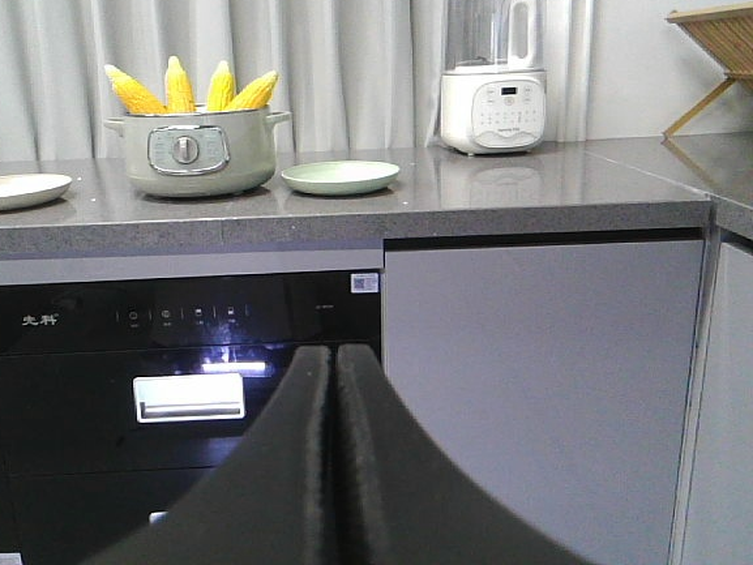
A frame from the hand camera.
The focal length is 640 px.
> Is the pot's width under 8 centimetres?
no
> Measure longest side of the pot. (in centimeters) Round it. Tell me briefly.
Somewhere around 23 centimetres.
> the depth at the white blender? (in centimeters) Round it. Tell me briefly.
Estimated at 128 centimetres.
> So how far away from us is the wooden rack in this picture? (in centimeters) Round it. Tell me briefly.
Looks like 122 centimetres.
